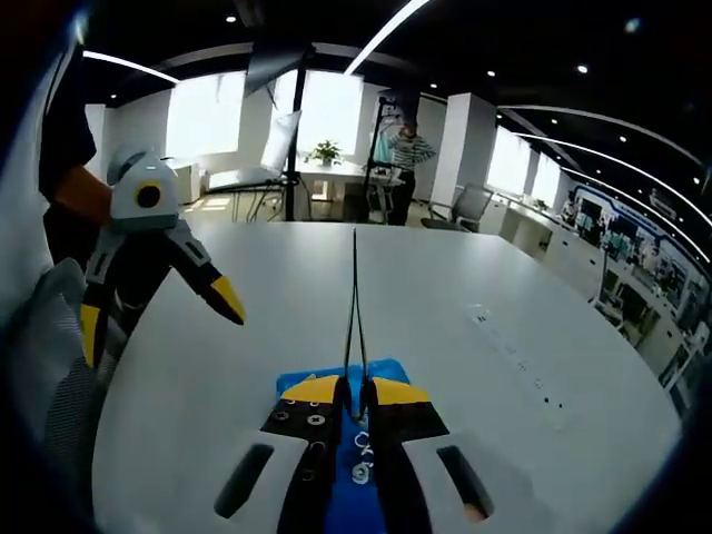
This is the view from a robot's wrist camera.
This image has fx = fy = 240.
Input: distance from camera to the point at (x=381, y=324)? Reply in plain English.
Output: In camera coordinates, the point at (x=381, y=324) has a depth of 0.35m.
Input: For this image, determine the depth of the point at (x=184, y=251). Reply in plain English.
Output: From the viewpoint of this photo, the point at (x=184, y=251) is 0.18m away.
Input: Say the depth of the point at (x=455, y=160). Reply in plain English.
Output: From the viewpoint of this photo, the point at (x=455, y=160) is 3.56m away.
Input: Is the camera more than 2m away from the point at (x=195, y=179)?
Output: Yes.
Input: Is the point at (x=209, y=161) less than 7.7m away from where the picture was taken?
Output: Yes.
